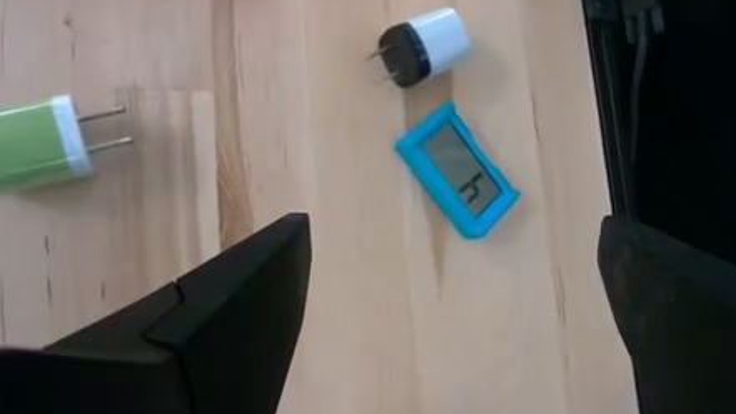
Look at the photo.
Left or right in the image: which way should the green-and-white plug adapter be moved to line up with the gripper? right
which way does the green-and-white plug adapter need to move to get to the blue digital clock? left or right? right
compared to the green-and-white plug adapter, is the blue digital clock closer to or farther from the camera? farther
